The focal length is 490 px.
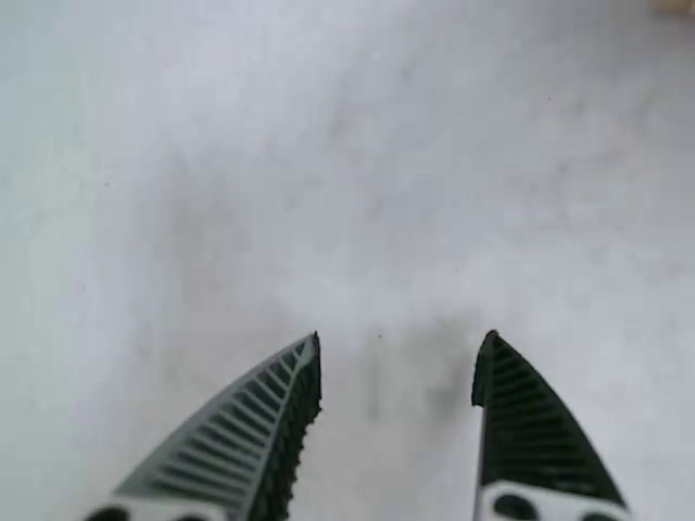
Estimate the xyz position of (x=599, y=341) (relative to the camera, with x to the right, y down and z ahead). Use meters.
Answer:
(0.063, 0.021, 0.124)

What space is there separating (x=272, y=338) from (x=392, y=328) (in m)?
0.039

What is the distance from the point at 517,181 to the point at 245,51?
10.3 cm

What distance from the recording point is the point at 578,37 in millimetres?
134

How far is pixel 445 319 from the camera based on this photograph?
0.137 meters

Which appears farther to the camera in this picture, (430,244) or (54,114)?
(54,114)

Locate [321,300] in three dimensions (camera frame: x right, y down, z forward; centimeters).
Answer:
(-0.8, 1.2, 15.1)

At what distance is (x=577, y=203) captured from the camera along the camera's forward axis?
0.425ft

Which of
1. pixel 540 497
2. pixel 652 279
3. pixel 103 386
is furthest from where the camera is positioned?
pixel 103 386

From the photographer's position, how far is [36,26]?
209 millimetres

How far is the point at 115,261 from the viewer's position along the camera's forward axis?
0.180 m

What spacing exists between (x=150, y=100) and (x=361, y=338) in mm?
119

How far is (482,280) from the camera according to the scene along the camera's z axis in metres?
0.135

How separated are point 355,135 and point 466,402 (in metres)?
0.086

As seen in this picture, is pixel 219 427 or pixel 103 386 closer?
pixel 219 427

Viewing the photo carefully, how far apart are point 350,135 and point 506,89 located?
4.8cm

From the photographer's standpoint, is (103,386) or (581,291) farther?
(103,386)

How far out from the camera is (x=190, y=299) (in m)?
0.167

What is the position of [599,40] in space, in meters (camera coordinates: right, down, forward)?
(0.068, -0.059, 0.132)

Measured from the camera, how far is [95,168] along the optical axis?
18.9 cm

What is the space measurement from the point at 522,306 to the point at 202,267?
0.103 metres

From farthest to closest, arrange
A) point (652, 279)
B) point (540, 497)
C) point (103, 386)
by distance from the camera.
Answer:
point (103, 386) > point (652, 279) > point (540, 497)

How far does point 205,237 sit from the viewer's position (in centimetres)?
16.8
